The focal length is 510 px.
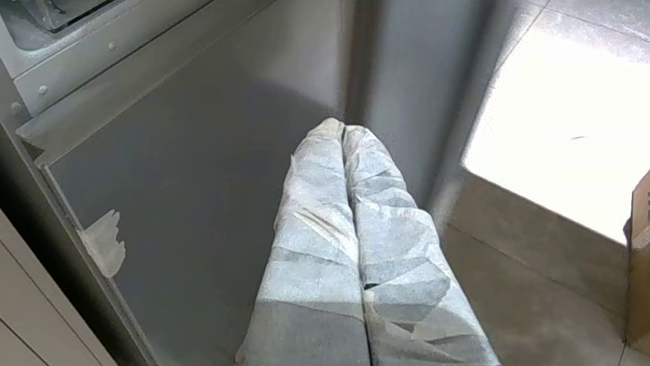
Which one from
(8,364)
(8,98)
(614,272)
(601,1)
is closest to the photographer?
(8,98)

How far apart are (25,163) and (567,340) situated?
109.3 cm

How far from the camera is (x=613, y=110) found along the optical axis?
5.170ft

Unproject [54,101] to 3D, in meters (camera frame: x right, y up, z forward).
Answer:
(-0.250, 0.075, 0.448)

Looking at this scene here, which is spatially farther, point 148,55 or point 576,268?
point 576,268

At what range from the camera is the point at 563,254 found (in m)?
1.245

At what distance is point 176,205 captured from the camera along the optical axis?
587 millimetres

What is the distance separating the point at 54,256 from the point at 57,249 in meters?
0.026

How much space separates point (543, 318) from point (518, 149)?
0.501 m

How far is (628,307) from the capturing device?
1.162m

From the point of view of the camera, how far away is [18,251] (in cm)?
52.7

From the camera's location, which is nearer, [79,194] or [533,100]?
[79,194]

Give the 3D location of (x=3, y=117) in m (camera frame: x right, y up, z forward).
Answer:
(-0.274, 0.055, 0.411)

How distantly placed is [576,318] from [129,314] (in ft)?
3.153

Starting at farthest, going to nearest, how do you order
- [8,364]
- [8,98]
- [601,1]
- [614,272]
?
[601,1]
[614,272]
[8,364]
[8,98]

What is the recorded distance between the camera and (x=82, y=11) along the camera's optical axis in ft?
1.443

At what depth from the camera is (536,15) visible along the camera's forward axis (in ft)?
6.080

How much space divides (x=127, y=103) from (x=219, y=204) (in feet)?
0.801

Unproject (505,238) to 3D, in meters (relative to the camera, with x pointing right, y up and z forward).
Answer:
(0.439, -0.135, 1.264)

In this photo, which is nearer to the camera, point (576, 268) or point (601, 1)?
point (576, 268)

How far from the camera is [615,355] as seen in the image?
1.098 metres

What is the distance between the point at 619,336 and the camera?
1.125 metres

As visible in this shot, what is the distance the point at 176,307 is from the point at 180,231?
5.95 inches
